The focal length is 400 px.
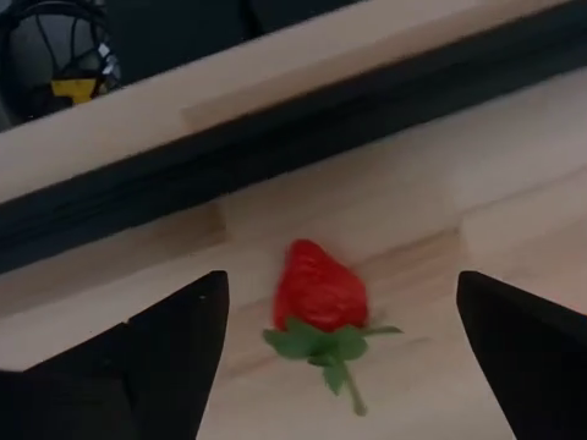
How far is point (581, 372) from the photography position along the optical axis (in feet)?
0.206

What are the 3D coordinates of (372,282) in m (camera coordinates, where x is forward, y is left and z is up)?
(0.141, -0.028, -0.023)

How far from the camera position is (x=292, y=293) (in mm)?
119

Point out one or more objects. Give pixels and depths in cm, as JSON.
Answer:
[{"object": "red toy strawberry", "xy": [319, 291], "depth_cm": 11.6}]

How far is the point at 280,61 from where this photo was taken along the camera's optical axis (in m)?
0.125

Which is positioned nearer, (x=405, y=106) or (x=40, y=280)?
(x=405, y=106)

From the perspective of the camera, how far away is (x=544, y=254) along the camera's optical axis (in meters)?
0.139

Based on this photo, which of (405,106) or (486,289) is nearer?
(486,289)

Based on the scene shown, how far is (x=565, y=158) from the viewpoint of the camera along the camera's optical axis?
0.133 m

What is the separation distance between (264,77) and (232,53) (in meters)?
0.013

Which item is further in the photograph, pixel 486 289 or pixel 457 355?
pixel 457 355

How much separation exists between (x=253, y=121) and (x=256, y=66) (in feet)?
0.080

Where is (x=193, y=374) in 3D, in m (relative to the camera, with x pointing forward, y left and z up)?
(0.083, 0.021, -0.032)

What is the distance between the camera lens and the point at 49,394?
4.4cm

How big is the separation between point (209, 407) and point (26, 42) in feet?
3.102

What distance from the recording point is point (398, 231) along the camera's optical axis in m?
0.137

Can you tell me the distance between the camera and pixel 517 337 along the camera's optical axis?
0.259ft

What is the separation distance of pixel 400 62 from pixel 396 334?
93mm
